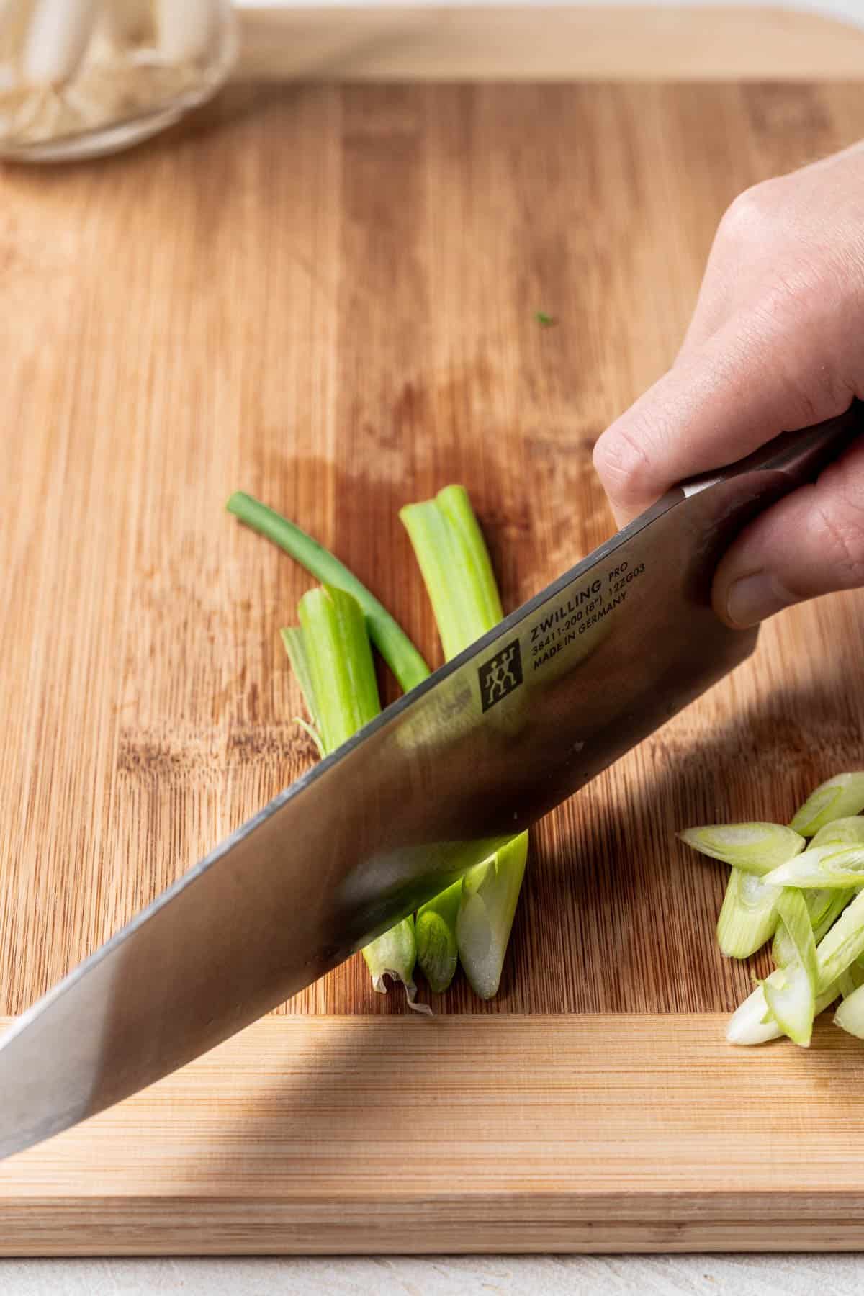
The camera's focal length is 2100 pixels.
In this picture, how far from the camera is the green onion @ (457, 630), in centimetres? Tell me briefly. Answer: I'd estimate 48.6 centimeters.
